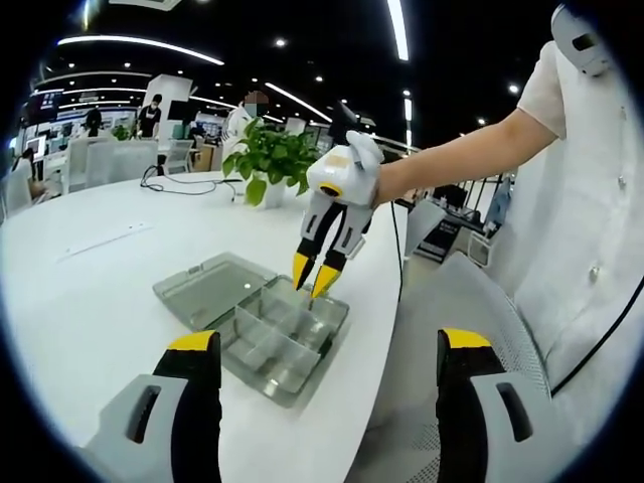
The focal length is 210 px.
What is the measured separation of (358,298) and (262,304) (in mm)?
185

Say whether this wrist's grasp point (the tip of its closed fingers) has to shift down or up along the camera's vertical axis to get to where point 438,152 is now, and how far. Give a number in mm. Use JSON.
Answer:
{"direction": "up", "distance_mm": 186}

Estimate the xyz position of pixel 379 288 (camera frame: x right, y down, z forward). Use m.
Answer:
(0.113, 0.103, 0.433)

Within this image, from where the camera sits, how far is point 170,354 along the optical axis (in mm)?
63

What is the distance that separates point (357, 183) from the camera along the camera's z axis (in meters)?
0.210

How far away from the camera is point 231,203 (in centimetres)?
68.1

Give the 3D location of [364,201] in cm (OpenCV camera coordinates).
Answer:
(4.2, -4.3, 23.1)

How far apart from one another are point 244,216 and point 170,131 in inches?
143.65

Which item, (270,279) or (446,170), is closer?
(446,170)

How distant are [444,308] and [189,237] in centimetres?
51.7

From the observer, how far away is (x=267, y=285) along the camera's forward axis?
11.17 inches

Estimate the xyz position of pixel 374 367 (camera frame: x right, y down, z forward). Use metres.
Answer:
(0.064, 0.169, 0.239)

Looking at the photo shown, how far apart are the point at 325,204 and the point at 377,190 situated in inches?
2.75

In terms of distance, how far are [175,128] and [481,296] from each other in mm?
4114

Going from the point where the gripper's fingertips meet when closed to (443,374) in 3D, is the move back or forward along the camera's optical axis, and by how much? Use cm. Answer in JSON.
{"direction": "back", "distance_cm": 4.8}

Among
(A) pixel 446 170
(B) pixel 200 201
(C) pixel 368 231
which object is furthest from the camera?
(C) pixel 368 231

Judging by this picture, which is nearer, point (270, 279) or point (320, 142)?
point (270, 279)

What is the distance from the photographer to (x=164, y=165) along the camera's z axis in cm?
203.1

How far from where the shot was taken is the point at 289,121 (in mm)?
5238

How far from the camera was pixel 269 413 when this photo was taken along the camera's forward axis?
0.152 m

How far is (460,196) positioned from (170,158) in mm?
4349

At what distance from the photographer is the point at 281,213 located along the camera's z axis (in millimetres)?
712

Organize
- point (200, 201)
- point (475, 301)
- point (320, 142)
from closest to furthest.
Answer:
point (475, 301)
point (200, 201)
point (320, 142)

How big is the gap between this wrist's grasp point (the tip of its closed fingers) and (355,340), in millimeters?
192

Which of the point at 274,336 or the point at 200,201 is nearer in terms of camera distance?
the point at 274,336

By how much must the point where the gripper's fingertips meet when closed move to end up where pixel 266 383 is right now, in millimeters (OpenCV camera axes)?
(-57, 69, 35)

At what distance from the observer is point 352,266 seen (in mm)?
494
